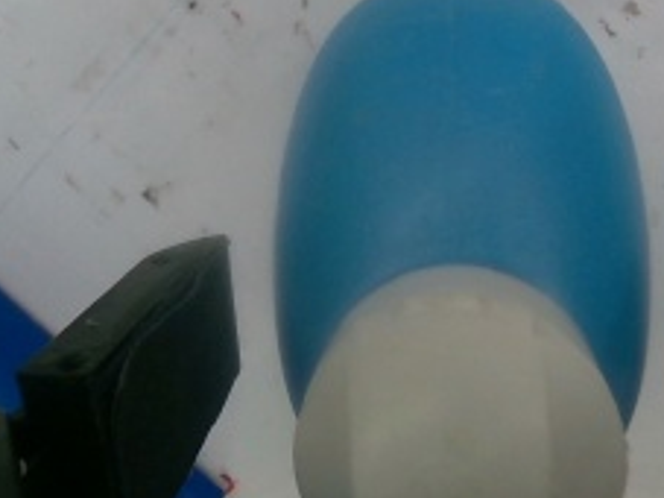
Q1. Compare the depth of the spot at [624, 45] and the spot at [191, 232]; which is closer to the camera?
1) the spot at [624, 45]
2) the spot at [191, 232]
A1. 1

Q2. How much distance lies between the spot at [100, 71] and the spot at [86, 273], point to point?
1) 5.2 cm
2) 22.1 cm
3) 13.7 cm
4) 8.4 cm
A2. 4

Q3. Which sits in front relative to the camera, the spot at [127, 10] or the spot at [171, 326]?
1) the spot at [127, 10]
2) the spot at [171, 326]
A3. 2

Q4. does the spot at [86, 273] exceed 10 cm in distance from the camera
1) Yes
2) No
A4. 1

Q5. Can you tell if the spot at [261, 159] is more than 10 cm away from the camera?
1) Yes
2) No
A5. 1

